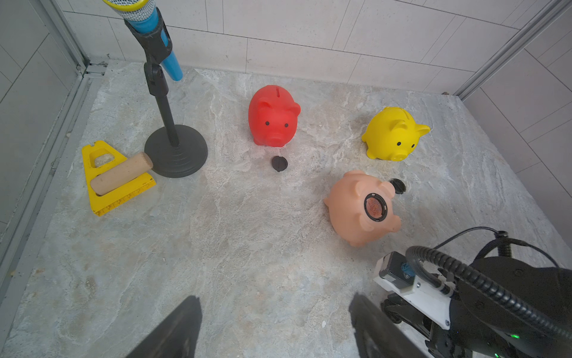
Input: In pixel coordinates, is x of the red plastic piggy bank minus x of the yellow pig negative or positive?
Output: negative
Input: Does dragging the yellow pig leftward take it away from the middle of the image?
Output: no
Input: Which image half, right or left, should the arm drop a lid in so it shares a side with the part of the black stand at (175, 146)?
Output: left
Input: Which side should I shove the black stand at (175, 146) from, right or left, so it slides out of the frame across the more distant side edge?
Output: left
